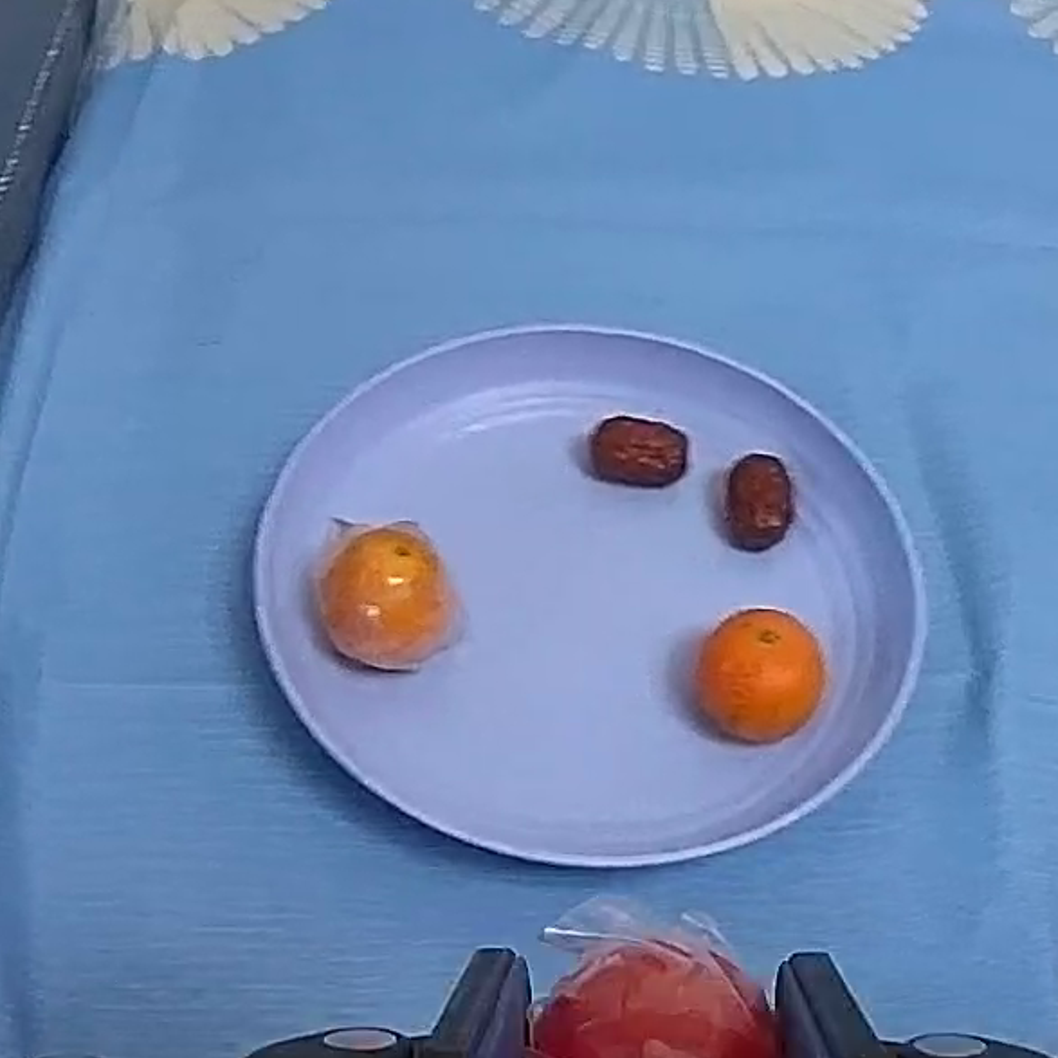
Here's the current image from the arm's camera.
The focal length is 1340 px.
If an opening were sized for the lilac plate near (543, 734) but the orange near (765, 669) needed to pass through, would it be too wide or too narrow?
too wide
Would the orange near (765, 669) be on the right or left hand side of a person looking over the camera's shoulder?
right
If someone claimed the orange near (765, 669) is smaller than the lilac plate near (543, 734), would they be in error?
no
